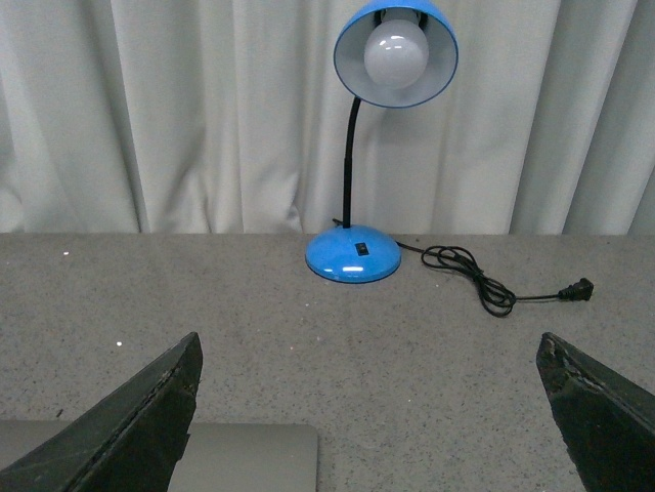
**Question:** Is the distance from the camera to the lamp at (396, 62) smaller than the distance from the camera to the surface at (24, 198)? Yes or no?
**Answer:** Yes.

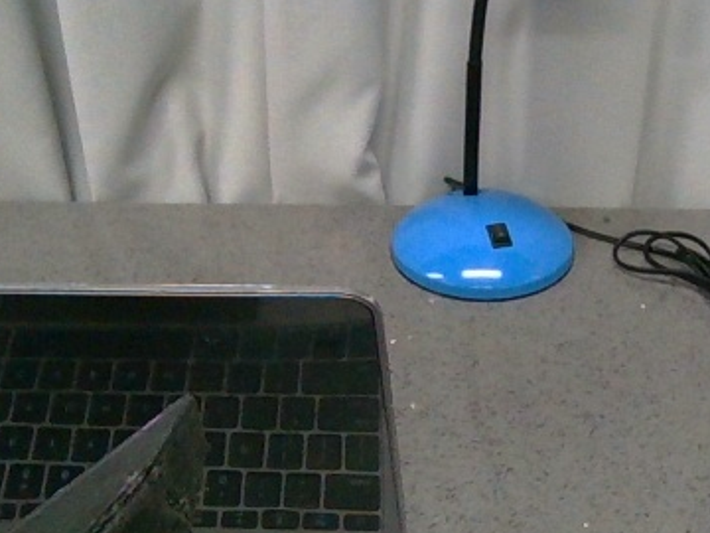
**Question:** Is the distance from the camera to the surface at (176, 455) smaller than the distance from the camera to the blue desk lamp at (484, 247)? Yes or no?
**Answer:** Yes.

